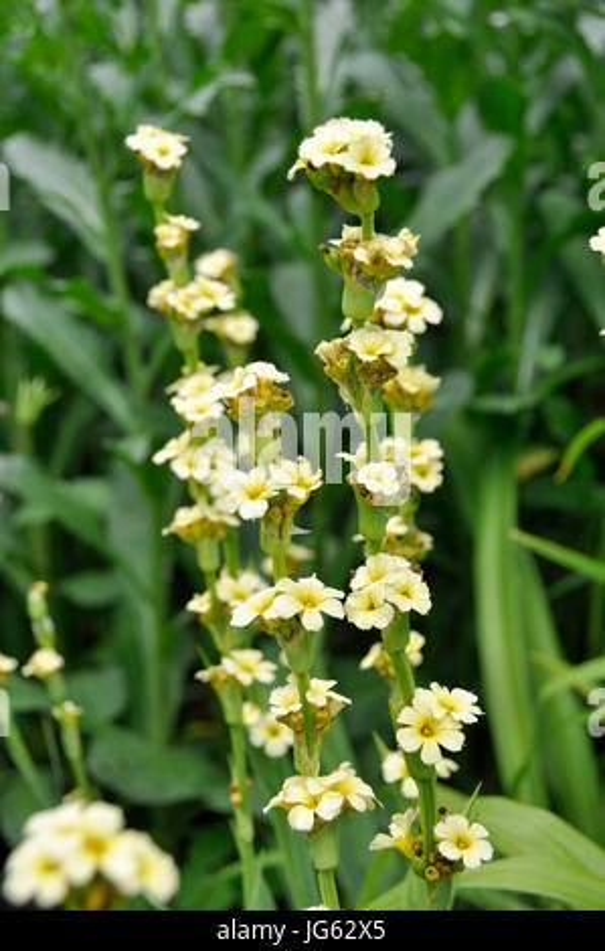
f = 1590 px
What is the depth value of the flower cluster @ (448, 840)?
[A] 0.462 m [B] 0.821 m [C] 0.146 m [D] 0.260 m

A

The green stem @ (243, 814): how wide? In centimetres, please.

0.5 cm

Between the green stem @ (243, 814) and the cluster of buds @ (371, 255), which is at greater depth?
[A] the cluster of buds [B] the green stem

B

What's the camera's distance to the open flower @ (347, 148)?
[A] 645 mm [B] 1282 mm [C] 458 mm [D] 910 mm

C

